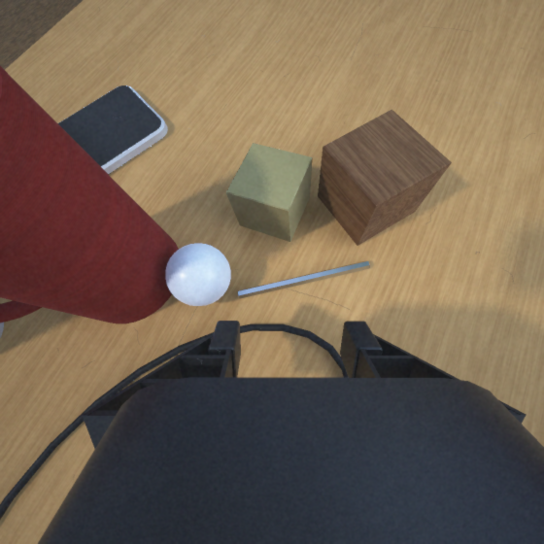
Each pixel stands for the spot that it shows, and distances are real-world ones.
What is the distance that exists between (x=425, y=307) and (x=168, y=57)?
30.3 centimetres

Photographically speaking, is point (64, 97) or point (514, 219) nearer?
point (514, 219)

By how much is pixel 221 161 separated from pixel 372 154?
11.2cm

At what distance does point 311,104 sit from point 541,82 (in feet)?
0.549

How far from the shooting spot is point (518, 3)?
222 millimetres

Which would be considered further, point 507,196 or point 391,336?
point 507,196

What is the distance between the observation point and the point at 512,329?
0.136 m

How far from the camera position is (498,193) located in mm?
164

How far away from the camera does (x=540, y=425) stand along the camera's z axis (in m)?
0.122

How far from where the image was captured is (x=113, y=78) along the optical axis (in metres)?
0.242

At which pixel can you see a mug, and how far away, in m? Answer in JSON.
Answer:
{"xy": [70, 225], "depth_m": 0.089}

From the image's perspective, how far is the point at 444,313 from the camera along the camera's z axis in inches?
5.62

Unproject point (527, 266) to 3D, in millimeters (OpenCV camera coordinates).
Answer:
(144, -3, 147)

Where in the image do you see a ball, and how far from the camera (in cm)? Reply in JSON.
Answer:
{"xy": [197, 274], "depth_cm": 12.9}

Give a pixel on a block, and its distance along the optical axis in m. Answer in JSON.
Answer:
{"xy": [271, 190], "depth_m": 0.138}

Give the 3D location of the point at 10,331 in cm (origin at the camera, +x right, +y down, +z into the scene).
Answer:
(-16.6, 3.8, 16.5)

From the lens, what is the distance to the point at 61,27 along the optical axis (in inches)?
11.06

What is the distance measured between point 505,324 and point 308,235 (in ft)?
0.382

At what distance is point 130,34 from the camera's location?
264 millimetres
